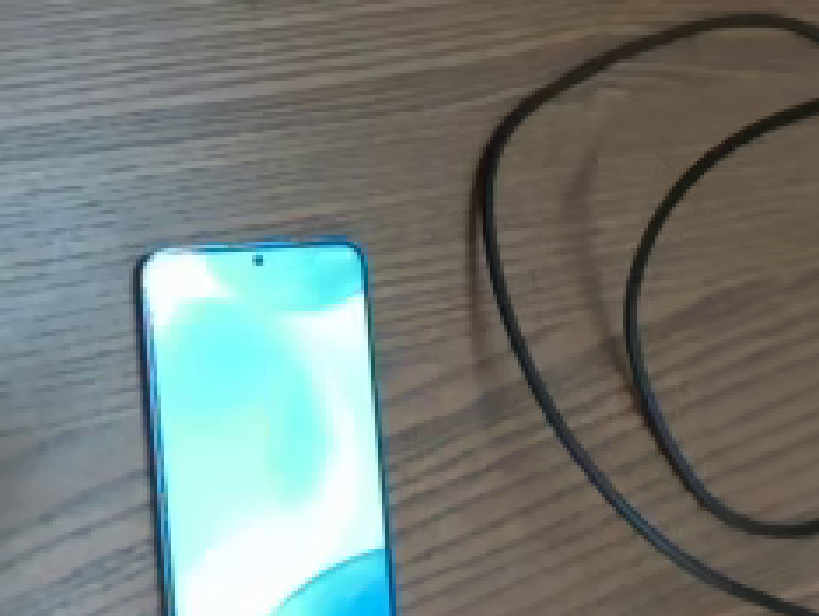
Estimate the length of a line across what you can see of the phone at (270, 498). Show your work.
Physical size ≈ 7.5 cm
Edge pixels: (158, 507), (384, 489)
Apparent size = √((384 − 158)² + (507 − 489)²) = 227 px
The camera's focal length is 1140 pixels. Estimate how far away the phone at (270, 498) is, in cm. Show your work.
Distance = focal length × physical size ÷ apparent size = 1140 × 7.5 ÷ 227 = 37.7 cm
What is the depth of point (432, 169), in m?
0.394
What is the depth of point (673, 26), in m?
0.436
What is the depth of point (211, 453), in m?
0.352
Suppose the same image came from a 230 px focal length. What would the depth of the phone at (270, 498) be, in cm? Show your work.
Distance = focal length × physical size ÷ apparent size = 230 × 7.5 ÷ 227 = 7.6 cm
